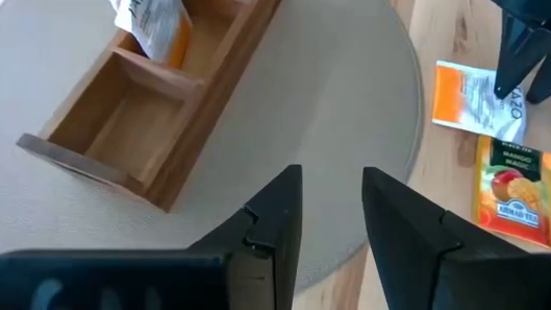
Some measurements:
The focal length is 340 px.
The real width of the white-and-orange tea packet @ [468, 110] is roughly 80 mm.
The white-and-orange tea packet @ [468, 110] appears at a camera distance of 291 mm.
